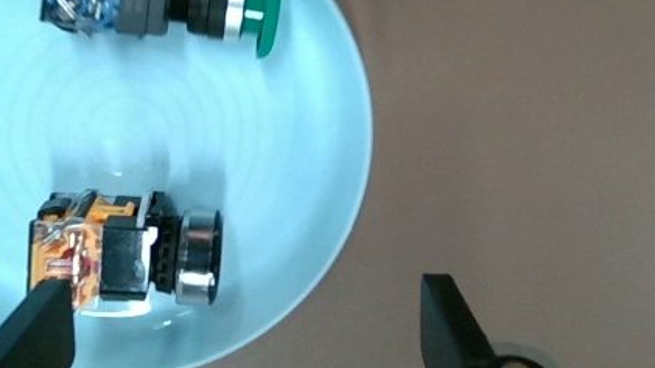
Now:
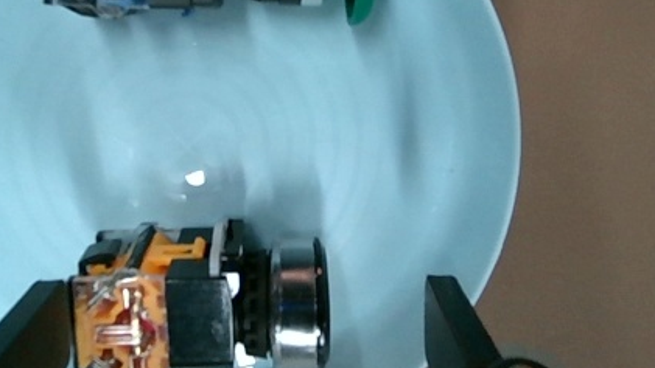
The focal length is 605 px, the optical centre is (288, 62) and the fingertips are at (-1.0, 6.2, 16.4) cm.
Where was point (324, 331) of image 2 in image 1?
[215, 275]
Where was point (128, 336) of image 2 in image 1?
[70, 267]
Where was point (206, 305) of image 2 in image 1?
[131, 248]
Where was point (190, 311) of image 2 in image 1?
[119, 252]
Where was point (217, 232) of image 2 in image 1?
[144, 199]
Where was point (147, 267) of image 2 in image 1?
[89, 219]
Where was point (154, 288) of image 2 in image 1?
[94, 233]
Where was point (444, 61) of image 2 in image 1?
[324, 91]
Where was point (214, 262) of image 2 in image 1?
[140, 218]
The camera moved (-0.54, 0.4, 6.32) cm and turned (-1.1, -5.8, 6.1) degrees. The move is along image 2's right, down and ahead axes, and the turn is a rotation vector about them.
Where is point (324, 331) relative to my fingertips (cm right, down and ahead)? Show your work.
Match in image 1: (215, 275)
Lens distortion: small
With the camera's turn undone = (215, 275) rotated by (1.1, 5.8, -6.1) degrees = (299, 264)
Disparity in y = 264 − 331 = -67 px
Pixels from centre = 264 − 62 = 202 px
Depth = (focal length × move down − pixels from centre × move ahead) ÷ disparity = (605 × 0.4 − 202 × 6.32) ÷ (-67) = (242 − 1276.64) ÷ (-67) = -1034.64 ÷ (-67) = 15.4 cm
Right of the camera = (x − centre x) × depth ÷ focal length = (324 − 288) × 15.4 ÷ 605 = 0.9 cm
Down from the camera = (y − centre y) × depth ÷ focal length = (331 − 62) × 15.4 ÷ 605 = 6.8 cm
From the fingertips = (right, down, depth) − fingertips = (0.9, 6.8, 15.4) − (-1.0, 6.2, 16.4) = (1.9, 0.6, -1.0) cm
Between the fingers? yes
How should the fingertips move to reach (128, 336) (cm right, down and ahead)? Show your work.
Match in image 1: (70, 267)
Lens distortion: small
With the camera's turn undone = (70, 267) rotated by (1.1, 5.8, -6.1) degrees = (159, 267)
Disparity in y = 267 − 336 = -69 px
Pixels from centre = 267 − 62 = 205 px
Depth = (focal length × move down − pixels from centre × move ahead) ÷ disparity = (605 × 0.4 − 205 × 6.32) ÷ (-69) = (242 − 1295.6) ÷ (-69) = -1053.6 ÷ (-69) = 15.3 cm
Right of the camera = (x − centre x) × depth ÷ focal length = (128 − 288) × 15.3 ÷ 605 = -4.0 cm
Down from the camera = (y − centre y) × depth ÷ focal length = (336 − 62) × 15.3 ÷ 605 = 6.9 cm
From the fingertips = (right, down, depth) − fingertips = (-4.0, 6.9, 15.3) − (-1.0, 6.2, 16.4) = (-3.0, 0.7, -1.1) cm
Between the fingers? maybe
